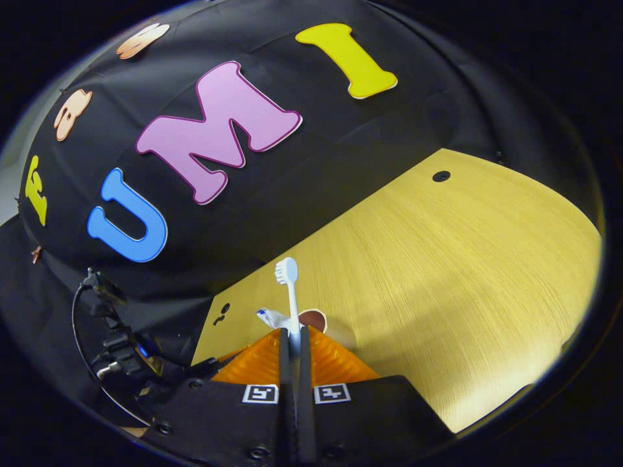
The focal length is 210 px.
Between pixel (128, 298) and pixel (402, 362), the lens is nearest to pixel (402, 362).
Weighing pixel (221, 161) against pixel (235, 370) for camera distance, the nearer is pixel (235, 370).
The distance of pixel (455, 308) from pixel (128, 298) is about 40 in.
Looking through the camera, pixel (172, 217) is about 20 in away.
The image puts pixel (328, 122) at a depth of 17 in.
